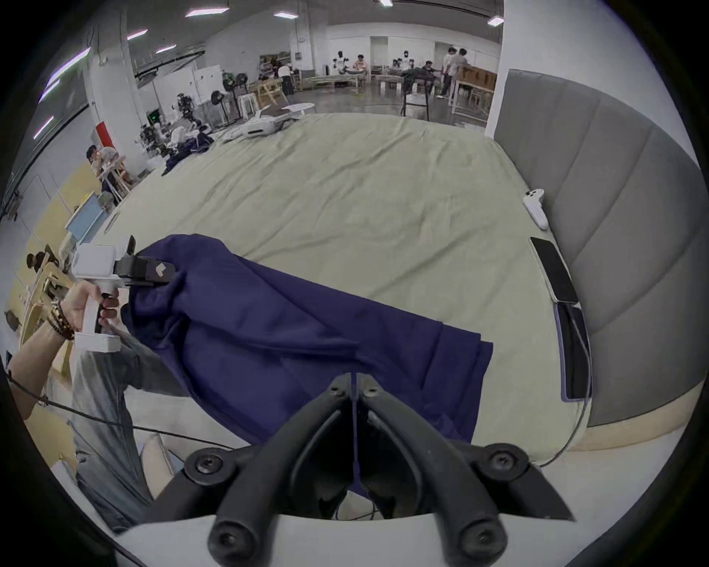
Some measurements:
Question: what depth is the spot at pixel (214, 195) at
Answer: Maybe 0.433 m.

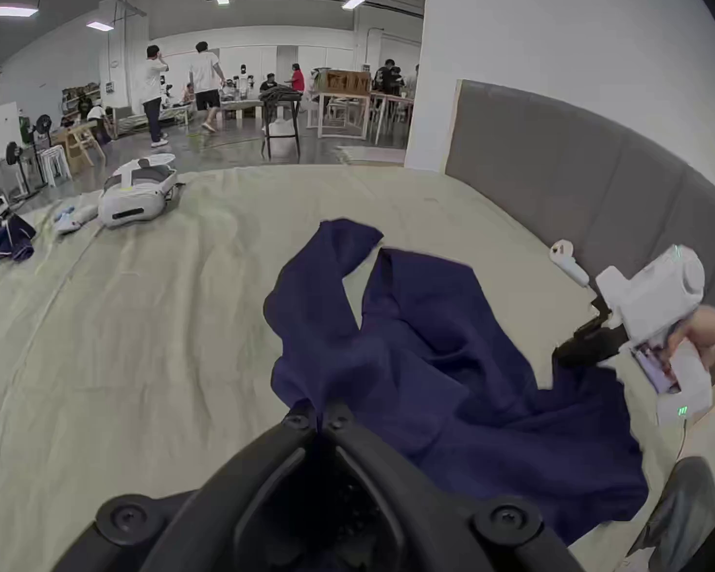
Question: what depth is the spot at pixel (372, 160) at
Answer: Maybe 2.793 m.

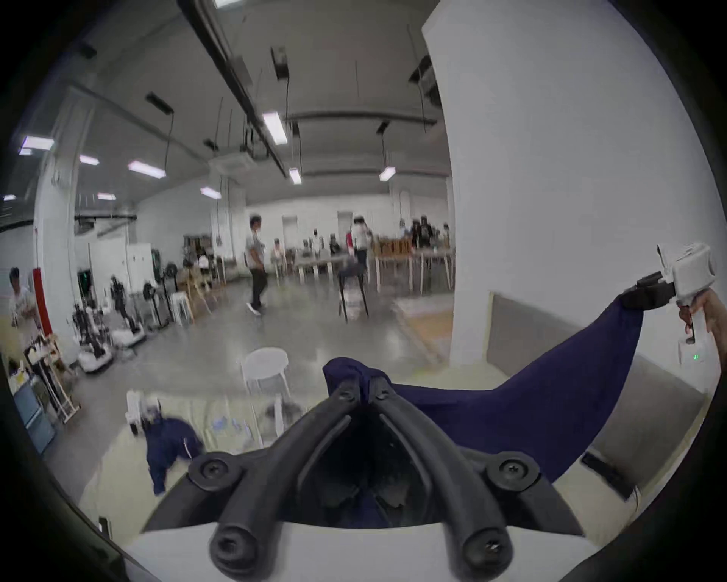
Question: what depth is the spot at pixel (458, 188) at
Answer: Maybe 1.210 m.

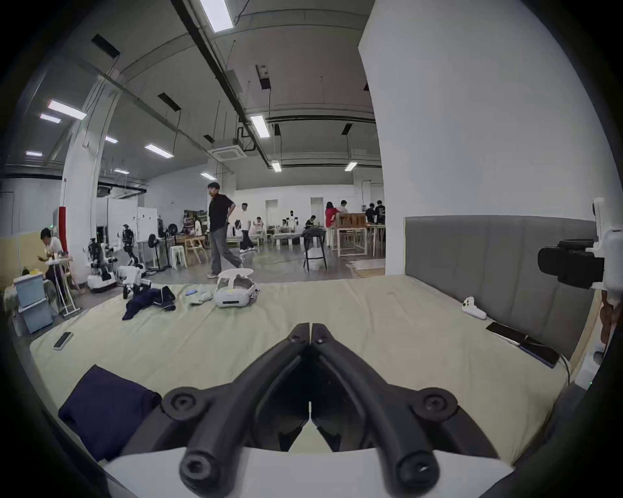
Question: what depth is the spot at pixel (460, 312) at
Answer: Maybe 0.535 m.

